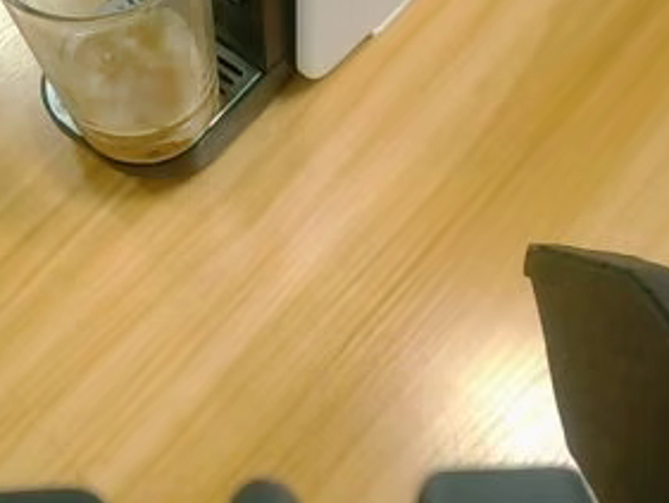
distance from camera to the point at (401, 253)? Depth: 12.4 in.
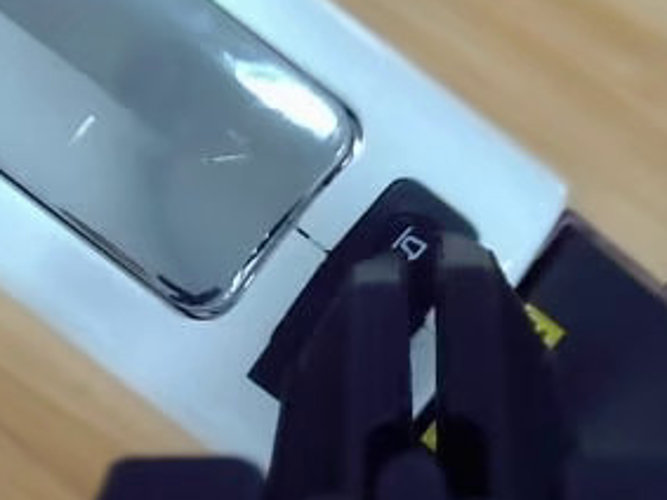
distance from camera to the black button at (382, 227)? Depth: 5.1 in.
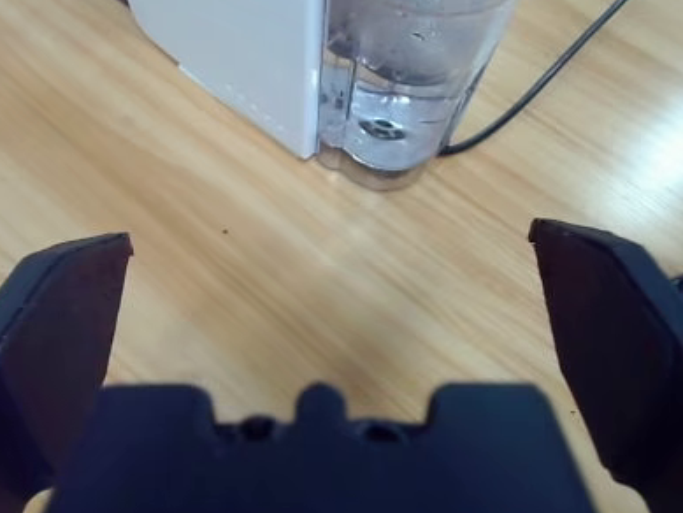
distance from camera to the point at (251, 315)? Depth: 12.1 in.
